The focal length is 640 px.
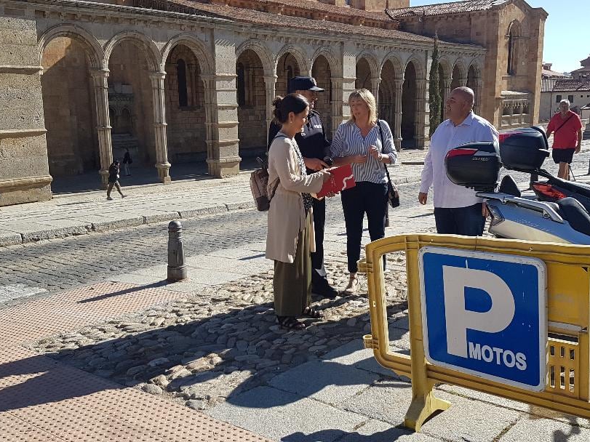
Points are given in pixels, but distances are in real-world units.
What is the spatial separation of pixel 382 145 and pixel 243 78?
2054 centimetres

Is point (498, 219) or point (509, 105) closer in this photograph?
point (498, 219)

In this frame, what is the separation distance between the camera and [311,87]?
5.59 metres

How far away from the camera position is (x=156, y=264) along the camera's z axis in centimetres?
803

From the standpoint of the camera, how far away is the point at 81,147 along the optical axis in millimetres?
20560

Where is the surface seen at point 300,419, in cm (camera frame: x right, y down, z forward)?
(3, 112, 360)

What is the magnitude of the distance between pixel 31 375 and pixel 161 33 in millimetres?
13298

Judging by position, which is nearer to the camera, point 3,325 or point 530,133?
point 530,133

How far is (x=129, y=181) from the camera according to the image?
57.4 ft

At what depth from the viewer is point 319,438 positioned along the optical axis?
3.39 m

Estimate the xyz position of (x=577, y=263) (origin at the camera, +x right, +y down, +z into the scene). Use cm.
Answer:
(121, 18, 269)

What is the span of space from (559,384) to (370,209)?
3.16m

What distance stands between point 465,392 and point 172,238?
4048 millimetres

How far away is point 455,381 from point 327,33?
62.7 feet

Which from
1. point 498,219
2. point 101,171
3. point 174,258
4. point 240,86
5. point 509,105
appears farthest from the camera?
point 509,105

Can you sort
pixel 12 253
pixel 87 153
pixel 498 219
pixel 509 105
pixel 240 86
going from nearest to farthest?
pixel 498 219 → pixel 12 253 → pixel 87 153 → pixel 240 86 → pixel 509 105

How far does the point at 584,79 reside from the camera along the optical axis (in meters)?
65.8

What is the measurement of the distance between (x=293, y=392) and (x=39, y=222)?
8.60m

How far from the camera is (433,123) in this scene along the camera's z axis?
27537 millimetres

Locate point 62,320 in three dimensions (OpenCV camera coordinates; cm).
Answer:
(-206, 89, 574)

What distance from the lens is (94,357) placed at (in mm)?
4762

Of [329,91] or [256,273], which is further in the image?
[329,91]

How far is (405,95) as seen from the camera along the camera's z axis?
33.0 meters
